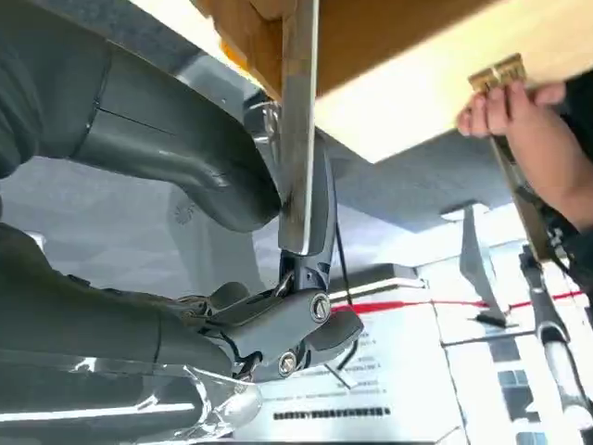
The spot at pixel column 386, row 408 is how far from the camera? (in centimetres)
475.2 cm.
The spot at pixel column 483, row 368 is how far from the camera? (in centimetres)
510.6 cm.
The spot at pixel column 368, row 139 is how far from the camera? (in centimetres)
54.4 cm.
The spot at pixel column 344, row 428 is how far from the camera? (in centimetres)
497.8 cm.
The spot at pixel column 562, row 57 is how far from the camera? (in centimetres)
45.2 cm.
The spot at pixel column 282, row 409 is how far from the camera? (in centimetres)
552.9 cm.
